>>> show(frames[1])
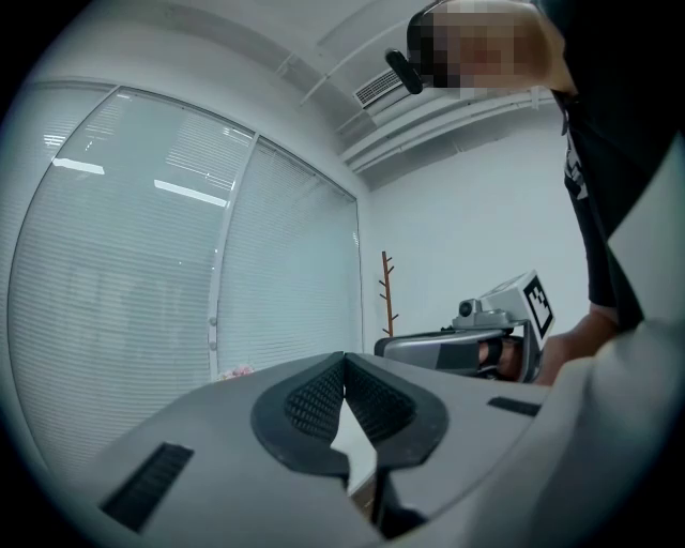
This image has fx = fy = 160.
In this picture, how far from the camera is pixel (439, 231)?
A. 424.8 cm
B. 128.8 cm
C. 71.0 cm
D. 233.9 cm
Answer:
B.
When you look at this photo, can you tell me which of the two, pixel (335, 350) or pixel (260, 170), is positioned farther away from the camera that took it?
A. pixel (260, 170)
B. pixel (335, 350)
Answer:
B.
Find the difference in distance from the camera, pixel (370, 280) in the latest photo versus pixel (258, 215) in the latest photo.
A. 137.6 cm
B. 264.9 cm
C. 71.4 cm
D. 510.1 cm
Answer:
C.
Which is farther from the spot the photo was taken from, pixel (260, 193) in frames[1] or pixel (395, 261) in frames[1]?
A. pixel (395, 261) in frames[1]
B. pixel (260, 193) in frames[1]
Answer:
A.
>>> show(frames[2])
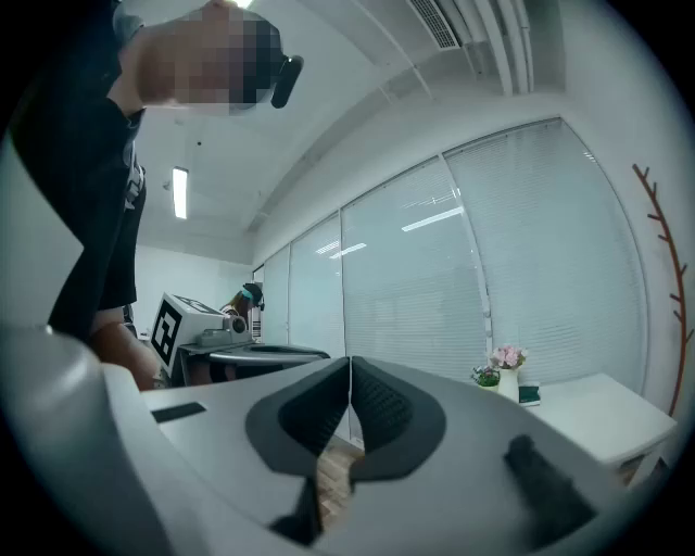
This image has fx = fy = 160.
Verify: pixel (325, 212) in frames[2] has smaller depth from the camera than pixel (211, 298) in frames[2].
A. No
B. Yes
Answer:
B.
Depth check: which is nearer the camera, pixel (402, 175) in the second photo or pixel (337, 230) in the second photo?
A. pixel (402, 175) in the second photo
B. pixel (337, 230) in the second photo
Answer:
A.
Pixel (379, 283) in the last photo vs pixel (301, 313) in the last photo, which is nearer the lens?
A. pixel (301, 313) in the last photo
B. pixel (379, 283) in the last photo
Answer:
B.
